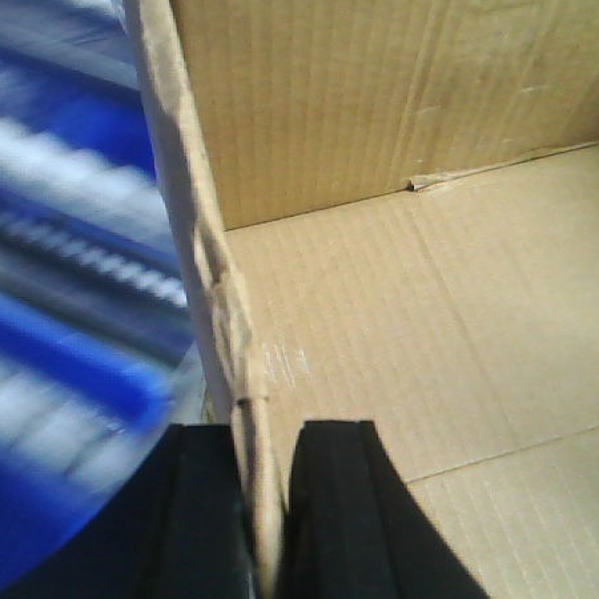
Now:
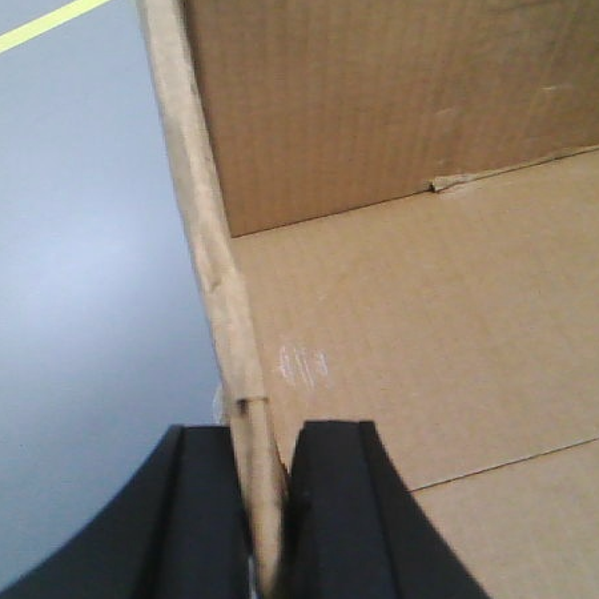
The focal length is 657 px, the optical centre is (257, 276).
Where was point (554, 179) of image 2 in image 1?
[535, 180]
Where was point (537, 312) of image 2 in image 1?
[519, 310]
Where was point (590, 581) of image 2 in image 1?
[571, 571]
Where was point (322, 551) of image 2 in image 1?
on the gripper
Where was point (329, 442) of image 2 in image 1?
on the gripper
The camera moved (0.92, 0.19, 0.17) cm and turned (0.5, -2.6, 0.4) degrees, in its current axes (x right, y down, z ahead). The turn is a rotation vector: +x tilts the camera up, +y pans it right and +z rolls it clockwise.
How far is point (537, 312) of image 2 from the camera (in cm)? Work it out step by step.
Same point in image 1: (519, 310)
Lens distortion: small
Corrected for the turn = (519, 310) rotated by (-0.5, 2.6, -0.4) degrees = (555, 314)
Disparity in x = 555 - 537 = 18 px
Pixels from centre = 555 - 257 = 298 px
Depth = (focal length · move right - pixels from centre · move ahead) / disparity = (657 · 0.92 - 298 · 0.17) / 18 = (604.44 - 50.66) / 18 = 553.78 / 18 = 30.8 cm
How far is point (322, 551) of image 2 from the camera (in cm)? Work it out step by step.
Same point in image 1: it moves with the camera, so can't triangulate
Depth by eye ≈ 7.5 cm
